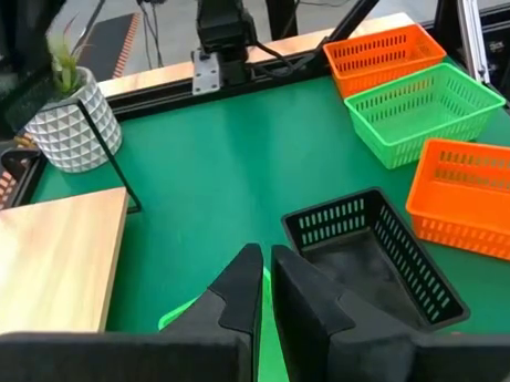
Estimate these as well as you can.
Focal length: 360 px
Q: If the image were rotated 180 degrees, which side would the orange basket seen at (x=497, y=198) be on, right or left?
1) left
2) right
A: 1
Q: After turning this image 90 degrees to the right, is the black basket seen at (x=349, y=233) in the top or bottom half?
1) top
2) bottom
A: 2
